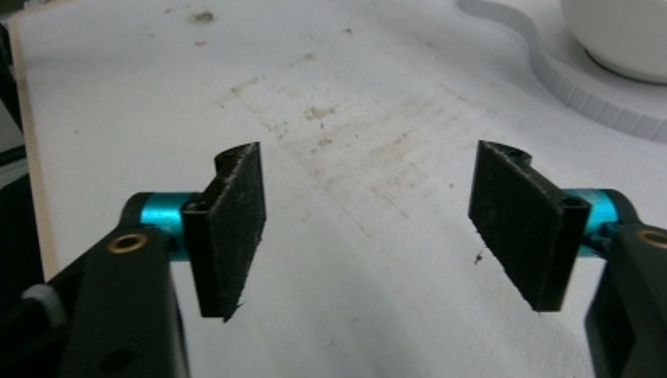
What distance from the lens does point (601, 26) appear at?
0.678 ft

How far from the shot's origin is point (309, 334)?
0.519 feet

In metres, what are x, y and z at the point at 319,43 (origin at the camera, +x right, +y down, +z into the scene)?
(-0.012, -0.127, 0.319)

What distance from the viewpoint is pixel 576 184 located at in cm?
19.5

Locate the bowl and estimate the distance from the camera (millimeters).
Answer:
(630, 29), 194 millimeters

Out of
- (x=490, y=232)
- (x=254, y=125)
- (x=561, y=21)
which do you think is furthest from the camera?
(x=561, y=21)

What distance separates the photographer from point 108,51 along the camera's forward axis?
1.140 ft

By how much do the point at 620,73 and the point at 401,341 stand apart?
0.22 meters

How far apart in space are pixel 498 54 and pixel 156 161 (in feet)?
0.86

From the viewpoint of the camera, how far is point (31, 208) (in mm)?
327

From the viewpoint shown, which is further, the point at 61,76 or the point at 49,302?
the point at 61,76

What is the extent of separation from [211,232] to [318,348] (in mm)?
101

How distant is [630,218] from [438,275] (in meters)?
0.10

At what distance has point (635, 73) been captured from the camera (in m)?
0.22

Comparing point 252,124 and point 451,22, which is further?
point 451,22

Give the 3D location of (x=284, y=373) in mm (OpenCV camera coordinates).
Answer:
(-20, 75, 149)

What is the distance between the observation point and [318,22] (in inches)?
13.53

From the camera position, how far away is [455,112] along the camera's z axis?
0.24 meters
